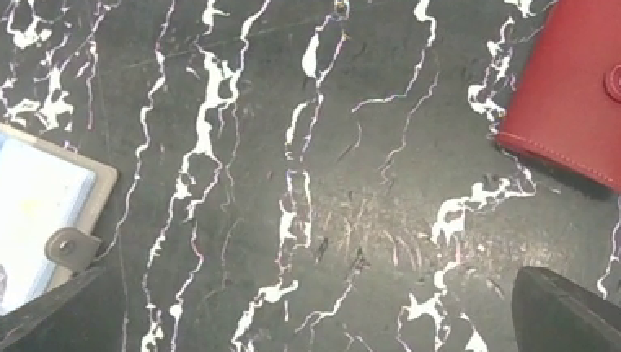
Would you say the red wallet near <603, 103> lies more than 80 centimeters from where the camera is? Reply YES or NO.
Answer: NO
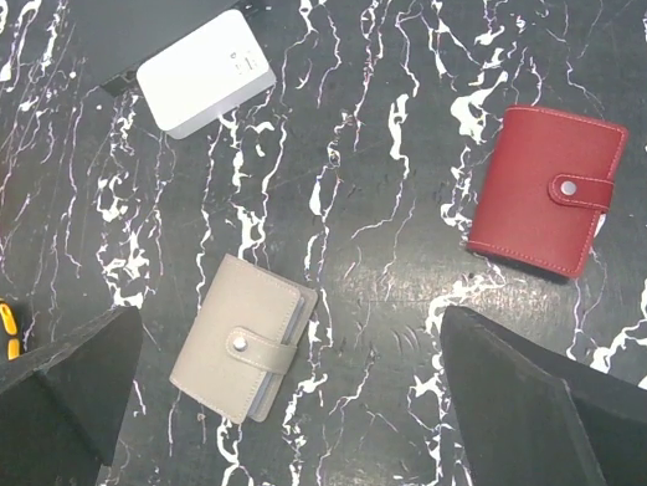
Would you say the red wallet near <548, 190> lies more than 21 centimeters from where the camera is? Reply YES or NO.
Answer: YES
